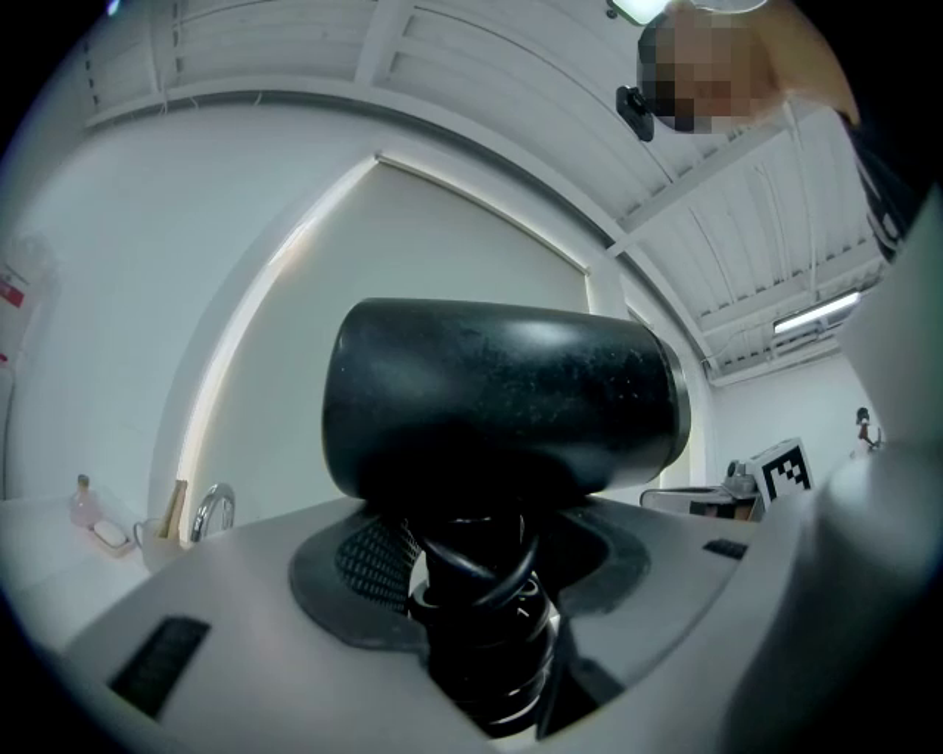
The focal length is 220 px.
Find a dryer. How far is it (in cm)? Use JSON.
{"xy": [501, 398], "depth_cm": 7.2}
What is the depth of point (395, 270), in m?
0.801
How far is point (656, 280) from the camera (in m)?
1.527
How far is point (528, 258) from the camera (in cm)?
121.9
